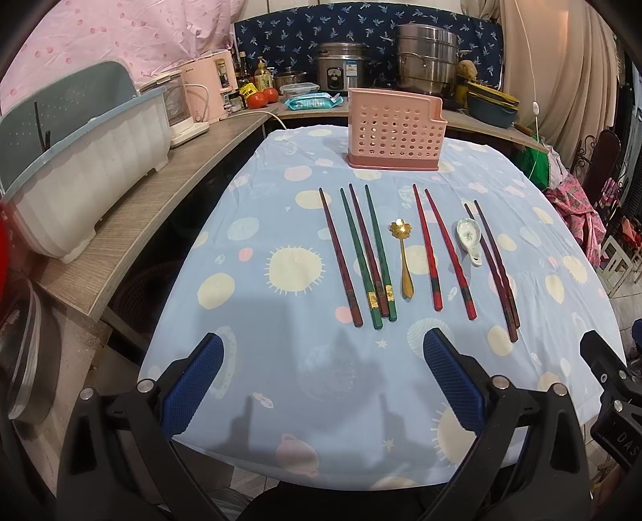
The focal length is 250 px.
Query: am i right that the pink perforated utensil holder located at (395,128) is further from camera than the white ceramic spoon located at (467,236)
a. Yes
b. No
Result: a. Yes
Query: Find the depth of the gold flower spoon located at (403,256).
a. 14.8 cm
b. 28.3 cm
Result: b. 28.3 cm
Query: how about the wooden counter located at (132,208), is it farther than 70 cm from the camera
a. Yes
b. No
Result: b. No
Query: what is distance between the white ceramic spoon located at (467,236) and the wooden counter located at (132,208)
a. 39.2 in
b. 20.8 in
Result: b. 20.8 in
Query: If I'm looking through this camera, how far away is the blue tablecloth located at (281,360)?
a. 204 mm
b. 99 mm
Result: a. 204 mm
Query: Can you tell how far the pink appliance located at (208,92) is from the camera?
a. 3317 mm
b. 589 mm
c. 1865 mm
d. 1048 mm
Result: b. 589 mm
